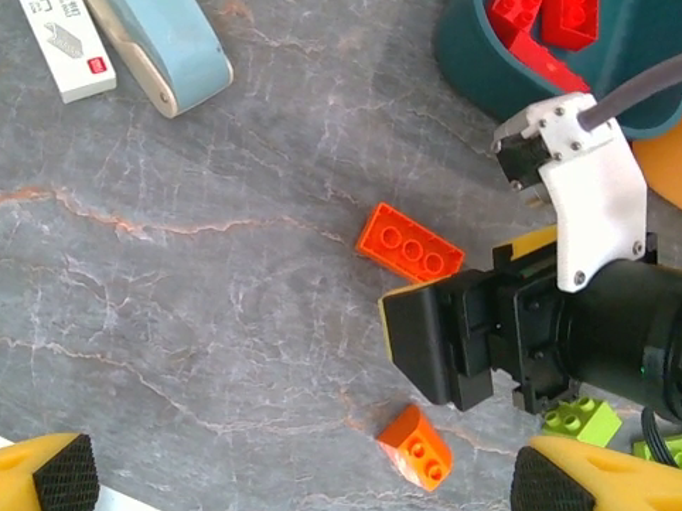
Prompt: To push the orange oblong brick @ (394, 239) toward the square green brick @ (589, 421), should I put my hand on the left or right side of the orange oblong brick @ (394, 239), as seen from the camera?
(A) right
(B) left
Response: (B)

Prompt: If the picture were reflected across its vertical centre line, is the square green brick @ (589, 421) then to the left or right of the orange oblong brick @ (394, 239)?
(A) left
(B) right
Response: (A)

